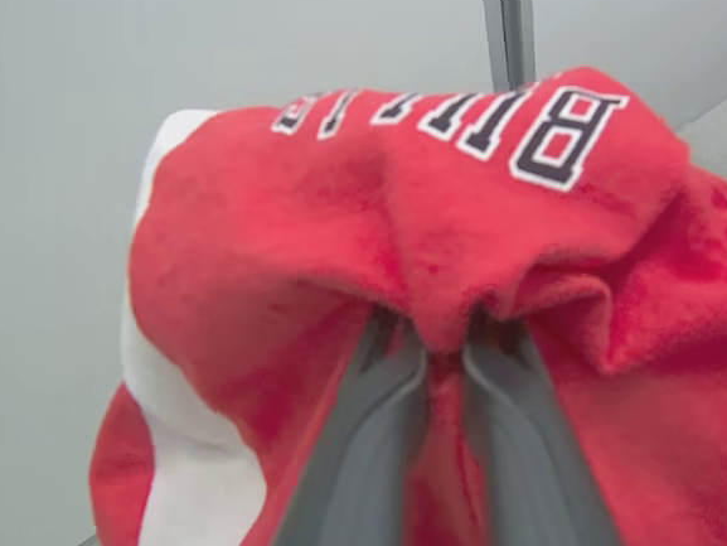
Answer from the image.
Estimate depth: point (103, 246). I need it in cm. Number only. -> 54.8
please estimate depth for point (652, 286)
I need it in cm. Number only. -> 8.2
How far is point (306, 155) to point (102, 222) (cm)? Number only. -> 48.2
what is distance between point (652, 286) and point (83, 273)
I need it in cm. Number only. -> 54.0
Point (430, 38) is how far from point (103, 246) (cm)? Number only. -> 36.6
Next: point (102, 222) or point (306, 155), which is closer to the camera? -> point (306, 155)
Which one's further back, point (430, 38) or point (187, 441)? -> point (430, 38)
